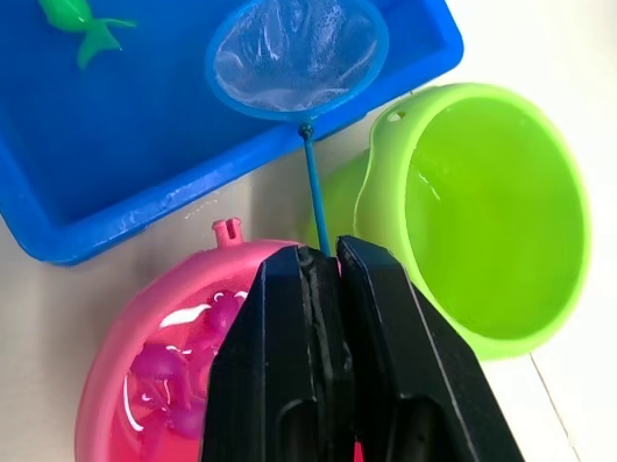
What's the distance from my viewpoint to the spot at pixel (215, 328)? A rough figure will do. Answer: 19cm.
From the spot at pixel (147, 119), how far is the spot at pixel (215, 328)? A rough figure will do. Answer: 10cm.
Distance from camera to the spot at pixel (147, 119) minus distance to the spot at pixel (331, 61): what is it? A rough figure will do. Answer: 3cm.
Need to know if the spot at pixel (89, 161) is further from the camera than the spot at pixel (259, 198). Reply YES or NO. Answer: NO.
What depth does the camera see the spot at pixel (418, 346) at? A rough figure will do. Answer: 6cm.
